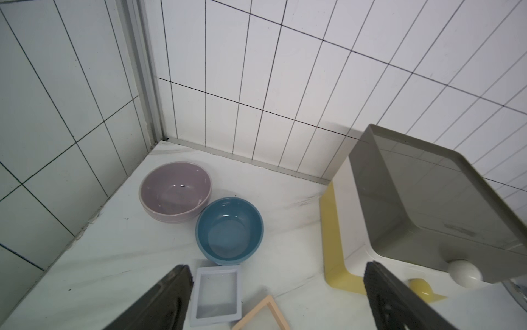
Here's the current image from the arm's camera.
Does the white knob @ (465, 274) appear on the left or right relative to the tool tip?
right
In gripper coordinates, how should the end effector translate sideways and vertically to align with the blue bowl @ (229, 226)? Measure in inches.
left: 3.2, down: 6.8
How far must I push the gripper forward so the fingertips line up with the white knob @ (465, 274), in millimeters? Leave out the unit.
76
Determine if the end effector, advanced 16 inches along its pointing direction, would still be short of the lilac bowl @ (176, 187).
Nope.
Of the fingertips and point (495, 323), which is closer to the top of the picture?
The fingertips.
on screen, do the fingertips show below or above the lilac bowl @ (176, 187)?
Below.
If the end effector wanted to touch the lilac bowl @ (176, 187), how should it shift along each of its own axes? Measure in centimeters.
left: 19.5, down: 12.1, forward: 25.8
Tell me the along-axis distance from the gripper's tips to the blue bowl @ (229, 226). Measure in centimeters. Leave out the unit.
20.9
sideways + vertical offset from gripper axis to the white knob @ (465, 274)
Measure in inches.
right: 8.9, down: 4.5
